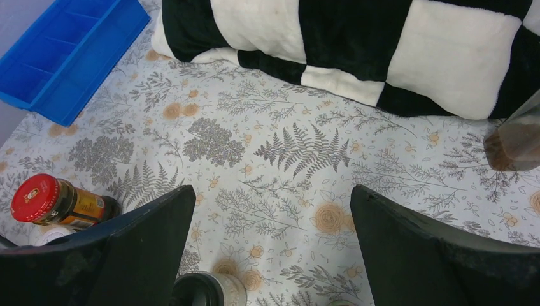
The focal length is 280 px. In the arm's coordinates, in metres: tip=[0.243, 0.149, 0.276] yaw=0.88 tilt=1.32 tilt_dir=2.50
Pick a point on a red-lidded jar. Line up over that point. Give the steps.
Red-lidded jar: pixel (49, 202)
Going straight down, the gripper lands at: (314, 249)
Gap right in the picture ≈ -0.327 m
Gap up in the picture ≈ 0.052 m
Picture right, in the arm's axes = (cos(yaw), sin(yaw)) = (cos(0.88), sin(0.88)) = (0.637, 0.771)
Picture up, in the arm's axes = (-sin(yaw), cos(yaw)) = (-0.771, 0.637)
Move = gap right × picture right + gap up × picture up = -0.327 × (0.637, 0.771) + 0.052 × (-0.771, 0.637) = (-0.248, -0.219) m
New position = tip + move = (0.243, 0.149) + (-0.248, -0.219) = (-0.005, -0.070) m
Length of the move = √((-0.248)² + (-0.219)²) = 0.331 m
Already lined up (within 0.02 m)? 0.331 ≥ 0.02, so no
